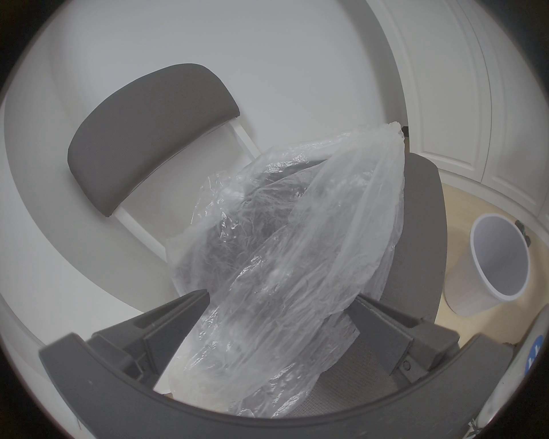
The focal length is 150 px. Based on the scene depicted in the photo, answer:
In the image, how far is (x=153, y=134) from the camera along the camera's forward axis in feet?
0.675

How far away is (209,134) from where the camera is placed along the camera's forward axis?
0.338 meters

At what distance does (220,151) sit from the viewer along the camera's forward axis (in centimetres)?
37.2

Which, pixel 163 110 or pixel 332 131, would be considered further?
pixel 332 131

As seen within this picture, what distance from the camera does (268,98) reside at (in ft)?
1.236

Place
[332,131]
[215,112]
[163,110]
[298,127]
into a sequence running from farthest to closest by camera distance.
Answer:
[332,131] > [298,127] > [215,112] > [163,110]

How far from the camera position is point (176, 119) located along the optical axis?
226mm

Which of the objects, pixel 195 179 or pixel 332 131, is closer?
pixel 195 179

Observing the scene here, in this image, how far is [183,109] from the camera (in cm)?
22.8

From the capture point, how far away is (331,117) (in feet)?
1.664

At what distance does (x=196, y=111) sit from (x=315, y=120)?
0.422m

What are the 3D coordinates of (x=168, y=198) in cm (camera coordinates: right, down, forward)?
(-28.8, -5.9, 34.6)

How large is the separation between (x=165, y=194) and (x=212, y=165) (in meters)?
0.152

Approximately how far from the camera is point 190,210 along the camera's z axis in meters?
0.390

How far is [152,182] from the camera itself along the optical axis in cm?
30.8

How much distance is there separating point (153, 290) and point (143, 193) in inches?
9.90

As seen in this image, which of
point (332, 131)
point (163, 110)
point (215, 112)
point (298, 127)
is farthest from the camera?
point (332, 131)

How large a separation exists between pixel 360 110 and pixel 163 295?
99.7cm

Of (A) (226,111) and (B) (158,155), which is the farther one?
(A) (226,111)

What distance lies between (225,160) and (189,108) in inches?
6.69

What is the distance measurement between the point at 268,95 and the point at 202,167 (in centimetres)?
30.1

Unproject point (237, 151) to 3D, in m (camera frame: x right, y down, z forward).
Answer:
(-0.108, -0.196, 0.394)

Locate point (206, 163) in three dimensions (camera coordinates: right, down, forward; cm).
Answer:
(-18.6, -15.4, 36.7)
